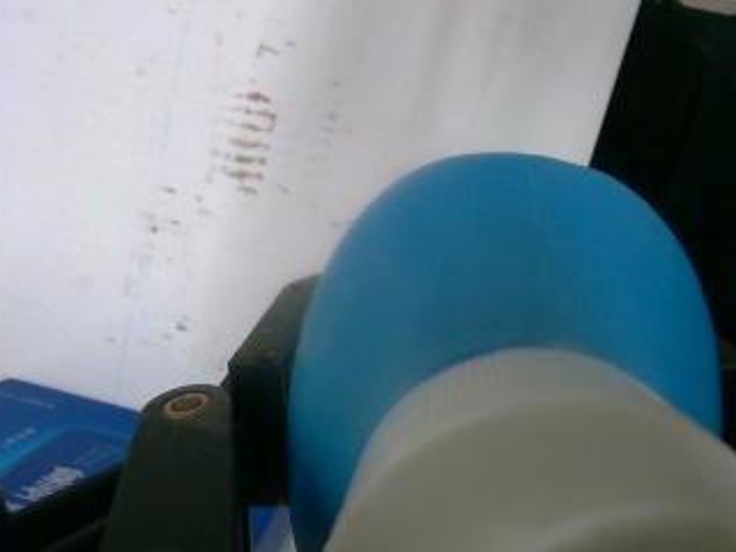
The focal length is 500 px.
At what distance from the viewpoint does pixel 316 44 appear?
357 mm

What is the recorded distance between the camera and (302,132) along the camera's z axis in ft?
1.200

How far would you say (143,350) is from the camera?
0.404m

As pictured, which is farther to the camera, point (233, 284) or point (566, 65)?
point (233, 284)

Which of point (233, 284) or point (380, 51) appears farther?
point (233, 284)

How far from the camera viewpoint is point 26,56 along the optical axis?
15.29 inches

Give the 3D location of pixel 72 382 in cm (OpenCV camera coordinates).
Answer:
(-23.2, 8.5, 41.6)

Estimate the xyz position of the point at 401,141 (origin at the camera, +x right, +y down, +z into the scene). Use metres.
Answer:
(0.025, -0.096, 0.357)

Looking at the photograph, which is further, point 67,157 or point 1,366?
point 1,366

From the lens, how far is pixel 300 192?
0.372m

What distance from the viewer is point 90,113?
0.386 metres

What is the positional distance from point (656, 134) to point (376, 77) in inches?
10.04

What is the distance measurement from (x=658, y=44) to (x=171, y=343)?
0.478 m

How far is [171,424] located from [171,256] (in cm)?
33.5

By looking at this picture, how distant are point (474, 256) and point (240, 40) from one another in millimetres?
346

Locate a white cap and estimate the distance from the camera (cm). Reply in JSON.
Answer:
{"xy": [560, 458], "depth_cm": 5.1}

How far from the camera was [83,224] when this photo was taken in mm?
398

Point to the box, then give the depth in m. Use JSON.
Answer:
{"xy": [19, 449], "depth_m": 0.334}

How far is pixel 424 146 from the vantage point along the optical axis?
0.355 metres
